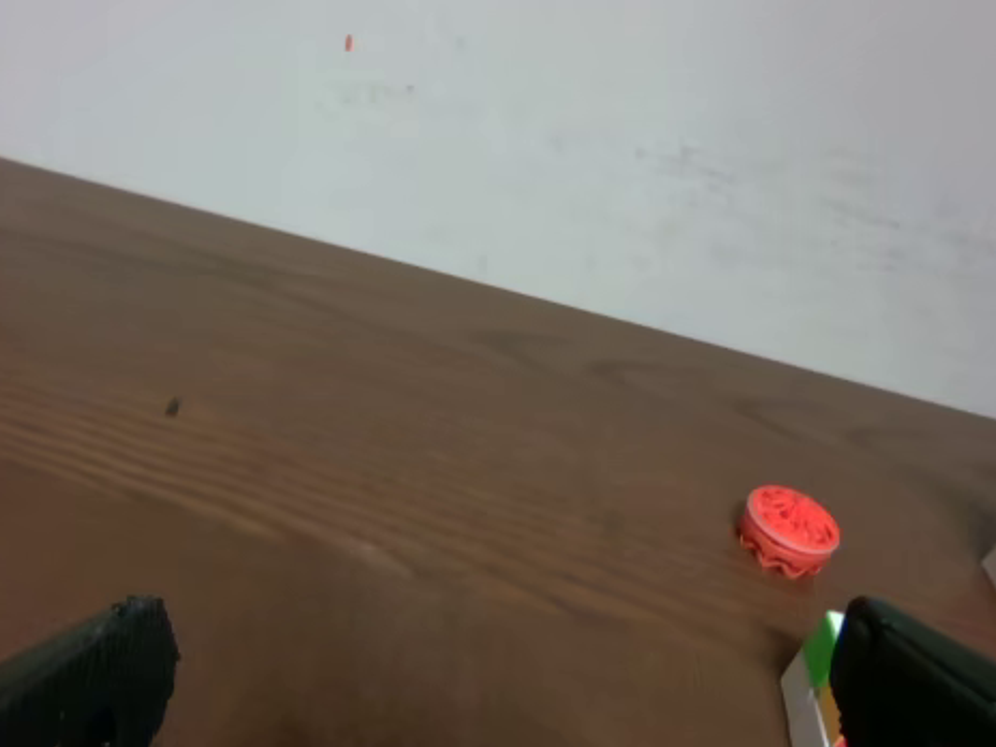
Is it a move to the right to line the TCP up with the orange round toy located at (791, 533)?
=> yes
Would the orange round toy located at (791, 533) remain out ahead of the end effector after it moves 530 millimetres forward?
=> no
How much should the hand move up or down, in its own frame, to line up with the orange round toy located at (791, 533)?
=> 163 millimetres down
